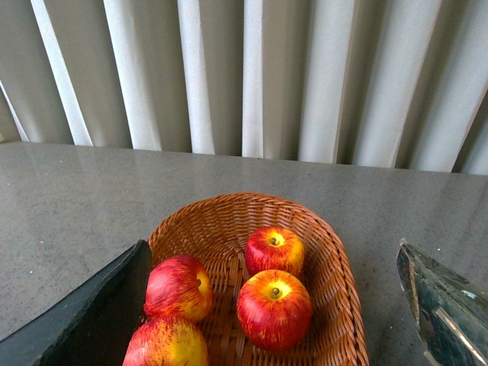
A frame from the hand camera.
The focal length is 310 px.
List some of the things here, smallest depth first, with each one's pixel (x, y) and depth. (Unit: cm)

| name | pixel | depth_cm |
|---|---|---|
| red apple | [166, 341] | 23.2 |
| red apple | [274, 309] | 26.3 |
| red apple | [178, 285] | 28.2 |
| red apple | [267, 247] | 33.4 |
| brown wicker basket | [214, 230] | 43.7 |
| white curtain | [388, 83] | 57.9 |

